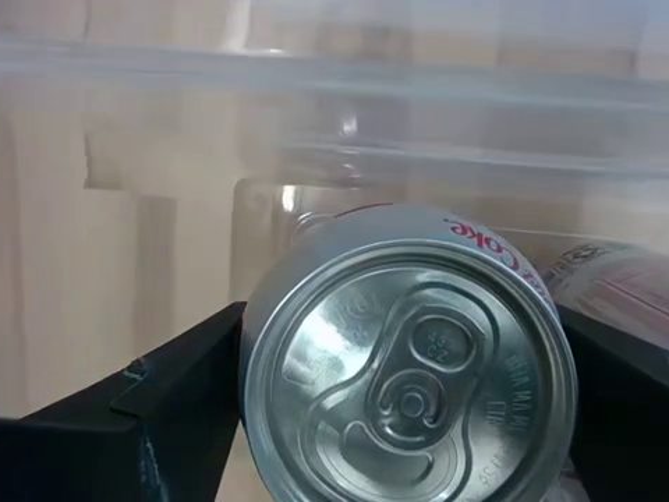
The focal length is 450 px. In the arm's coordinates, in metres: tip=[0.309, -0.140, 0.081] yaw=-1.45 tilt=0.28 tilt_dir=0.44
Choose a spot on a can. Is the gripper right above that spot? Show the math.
Can: at (407, 378)
Going straight down, the gripper lands at: (399, 326)
Offset right in the picture ≈ 0.002 m
Offset up in the picture ≈ -0.001 m
Picture right, in the arm's axes = (cos(yaw), sin(yaw)) = (cos(-1.45), sin(-1.45)) = (0.121, -0.993)
Picture up, in the arm's axes = (-sin(yaw), cos(yaw)) = (0.993, 0.121)
Move = offset right × picture right + offset up × picture up = 0.002 × (0.121, -0.993) + (-0.001) × (0.993, 0.121) = (-0.001, -0.002) m
Target = tip + move = (0.309, -0.140) + (-0.001, -0.002) = (0.308, -0.142) m
Distance to move = √((-0.001)² + (-0.002)²) = 0.002 m
Lined up (within 0.02 m)? 0.002 < 0.02, so yes
